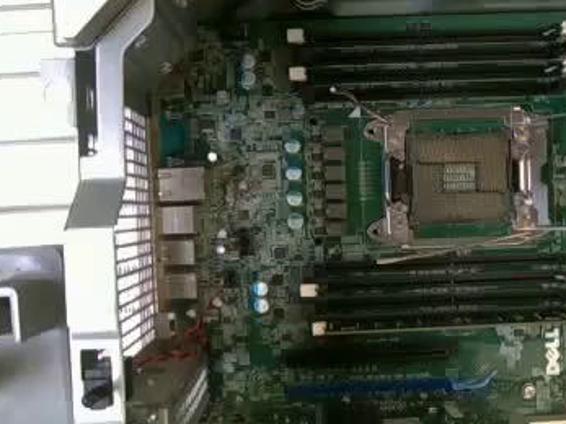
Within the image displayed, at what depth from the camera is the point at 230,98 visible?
360 millimetres

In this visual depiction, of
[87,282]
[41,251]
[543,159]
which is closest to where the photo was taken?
[87,282]

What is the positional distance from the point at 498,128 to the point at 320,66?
0.104 m

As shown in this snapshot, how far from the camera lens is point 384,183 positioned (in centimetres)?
35.3

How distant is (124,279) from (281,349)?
153 mm

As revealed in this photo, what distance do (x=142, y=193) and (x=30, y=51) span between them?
0.153 m

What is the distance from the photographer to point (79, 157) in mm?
225

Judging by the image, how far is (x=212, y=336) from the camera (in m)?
0.360

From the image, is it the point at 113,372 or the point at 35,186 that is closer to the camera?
the point at 113,372

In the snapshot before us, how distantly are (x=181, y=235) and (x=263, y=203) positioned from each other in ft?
0.164

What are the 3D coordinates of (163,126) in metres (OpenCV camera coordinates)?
(-0.064, -0.046, 0.350)

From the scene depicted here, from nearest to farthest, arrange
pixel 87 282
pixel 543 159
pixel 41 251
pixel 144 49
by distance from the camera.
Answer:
pixel 87 282, pixel 144 49, pixel 543 159, pixel 41 251

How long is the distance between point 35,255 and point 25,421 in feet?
0.317

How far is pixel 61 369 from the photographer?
1.226ft

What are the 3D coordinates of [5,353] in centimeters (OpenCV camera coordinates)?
(-16.0, 8.2, 37.3)

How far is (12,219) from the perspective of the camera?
380 mm

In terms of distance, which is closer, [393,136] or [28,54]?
[393,136]

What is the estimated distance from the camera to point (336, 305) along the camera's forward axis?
0.347 metres

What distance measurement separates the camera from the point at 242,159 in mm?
360

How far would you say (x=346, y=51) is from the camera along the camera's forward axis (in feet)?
1.161

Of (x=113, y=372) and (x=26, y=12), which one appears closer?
(x=113, y=372)

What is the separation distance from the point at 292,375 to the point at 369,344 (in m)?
0.046

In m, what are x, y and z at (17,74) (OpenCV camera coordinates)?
(-0.155, -0.080, 0.379)
